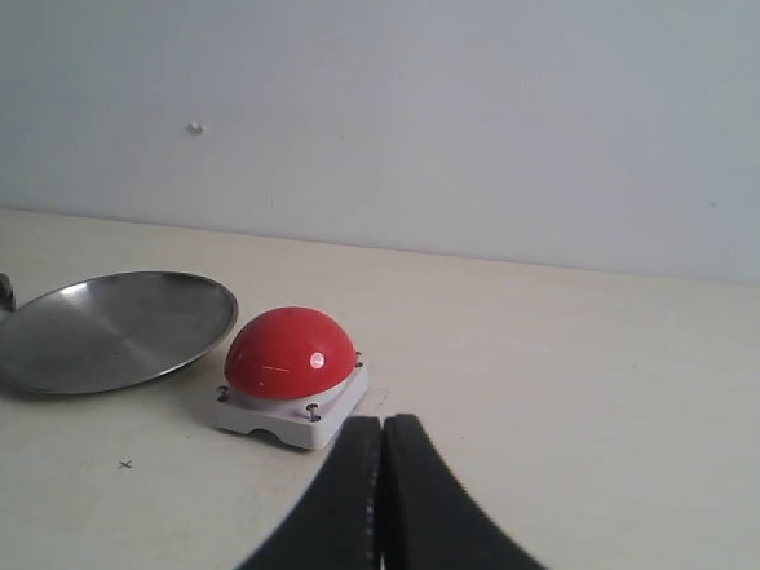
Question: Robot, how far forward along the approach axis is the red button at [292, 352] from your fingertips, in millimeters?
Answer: 268 millimeters

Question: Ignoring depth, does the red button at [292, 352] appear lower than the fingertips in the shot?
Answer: no

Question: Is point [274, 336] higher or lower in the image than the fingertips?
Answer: higher

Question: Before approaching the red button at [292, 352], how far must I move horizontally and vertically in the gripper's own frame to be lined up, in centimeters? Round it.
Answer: left 5 centimeters, down 11 centimeters

